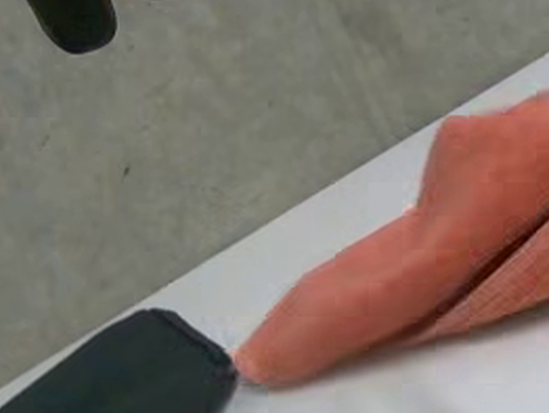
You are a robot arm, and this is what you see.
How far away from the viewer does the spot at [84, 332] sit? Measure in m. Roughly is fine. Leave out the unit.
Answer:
0.72
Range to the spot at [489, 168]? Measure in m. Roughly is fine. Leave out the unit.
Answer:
0.35
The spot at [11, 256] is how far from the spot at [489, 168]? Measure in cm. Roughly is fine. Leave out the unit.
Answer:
46
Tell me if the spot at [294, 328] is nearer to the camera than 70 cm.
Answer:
Yes.
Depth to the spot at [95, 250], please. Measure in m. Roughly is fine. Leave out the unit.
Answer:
0.71
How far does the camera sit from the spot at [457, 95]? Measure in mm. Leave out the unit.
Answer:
748
